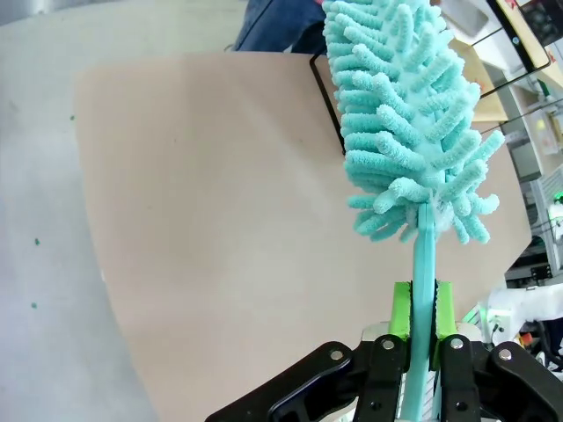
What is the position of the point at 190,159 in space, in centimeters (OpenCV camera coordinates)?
(-13.1, -9.2, 40.7)

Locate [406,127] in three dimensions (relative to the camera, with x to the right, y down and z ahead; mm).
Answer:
(53, -45, 131)

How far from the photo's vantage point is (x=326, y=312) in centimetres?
50.8

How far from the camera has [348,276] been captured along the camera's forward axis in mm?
565

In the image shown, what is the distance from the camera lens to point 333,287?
53.2 cm

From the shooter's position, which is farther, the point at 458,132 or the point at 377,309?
the point at 377,309

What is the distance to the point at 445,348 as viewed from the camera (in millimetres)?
93

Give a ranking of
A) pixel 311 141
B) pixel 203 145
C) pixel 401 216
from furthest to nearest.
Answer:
pixel 311 141 → pixel 203 145 → pixel 401 216

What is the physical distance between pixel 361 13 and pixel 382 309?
1.874 ft

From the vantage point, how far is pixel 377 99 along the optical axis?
140mm

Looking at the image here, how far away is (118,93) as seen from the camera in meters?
0.362

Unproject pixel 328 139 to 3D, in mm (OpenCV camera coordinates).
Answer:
(82, -179, 623)

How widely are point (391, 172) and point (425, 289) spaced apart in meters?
0.054

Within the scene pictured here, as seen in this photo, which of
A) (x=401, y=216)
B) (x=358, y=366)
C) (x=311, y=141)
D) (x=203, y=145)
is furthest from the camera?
(x=311, y=141)

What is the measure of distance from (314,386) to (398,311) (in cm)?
4.8

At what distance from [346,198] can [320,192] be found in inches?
2.97

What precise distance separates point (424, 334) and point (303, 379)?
2.21 inches

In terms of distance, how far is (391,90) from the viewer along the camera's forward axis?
13.2 cm

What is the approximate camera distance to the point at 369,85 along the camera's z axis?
0.136 meters

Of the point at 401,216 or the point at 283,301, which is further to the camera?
the point at 283,301

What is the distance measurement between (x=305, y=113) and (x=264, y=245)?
295mm

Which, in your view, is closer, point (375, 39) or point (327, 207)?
point (375, 39)

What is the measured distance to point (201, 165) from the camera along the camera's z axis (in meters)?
0.416
